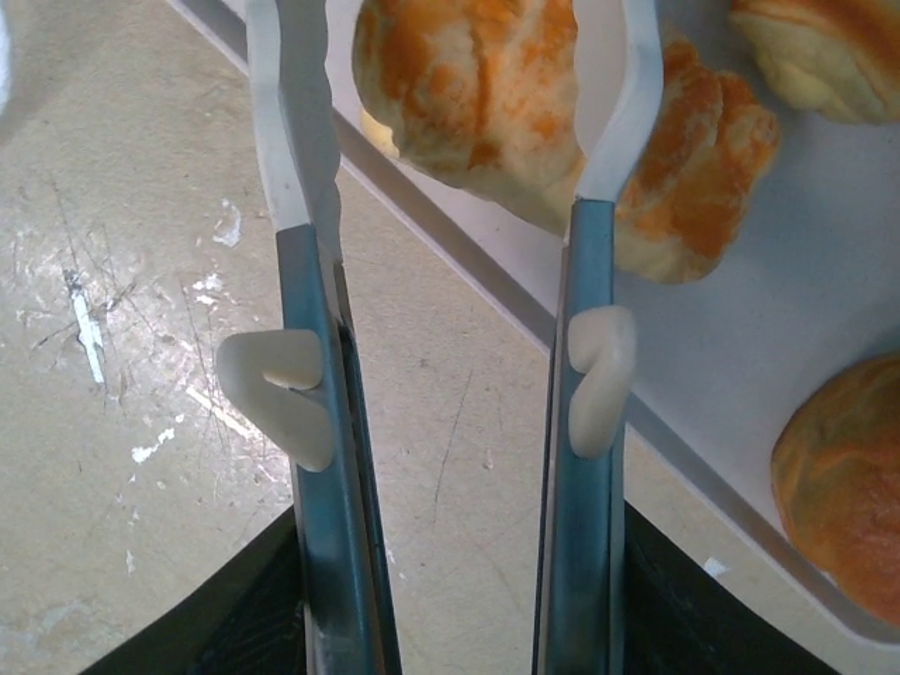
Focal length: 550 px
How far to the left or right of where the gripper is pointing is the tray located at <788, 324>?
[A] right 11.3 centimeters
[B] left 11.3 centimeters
A
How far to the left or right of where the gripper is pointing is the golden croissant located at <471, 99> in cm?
Right 0.2 centimeters
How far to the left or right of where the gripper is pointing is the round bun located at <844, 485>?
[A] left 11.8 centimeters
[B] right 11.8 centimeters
B
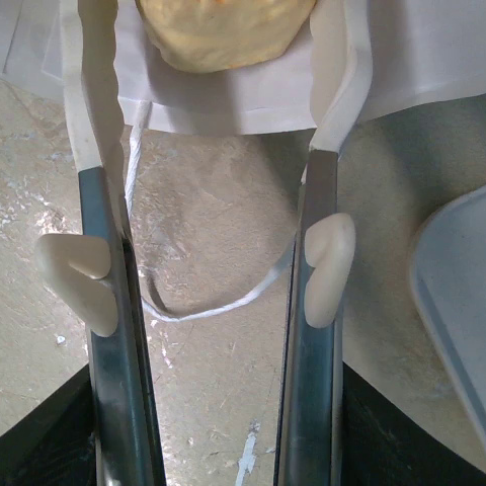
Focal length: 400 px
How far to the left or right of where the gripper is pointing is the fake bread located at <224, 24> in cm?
Right 0.2 centimeters
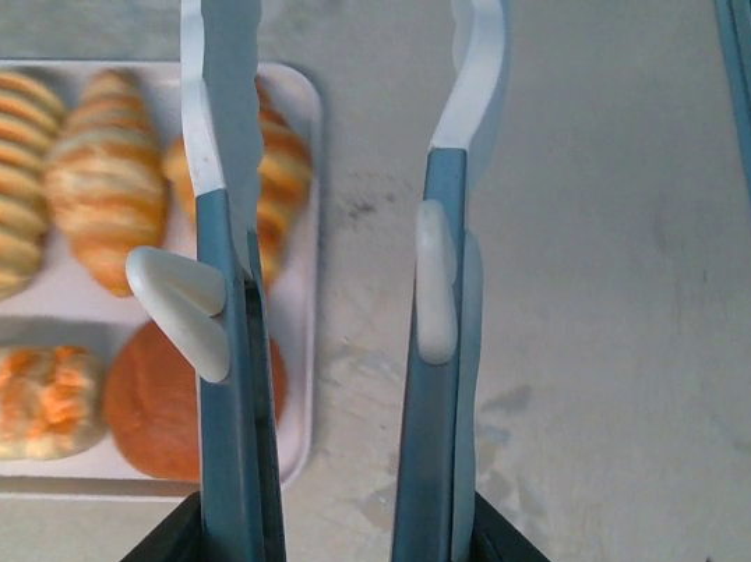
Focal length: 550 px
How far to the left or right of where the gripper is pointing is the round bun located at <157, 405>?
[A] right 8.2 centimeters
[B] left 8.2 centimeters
B
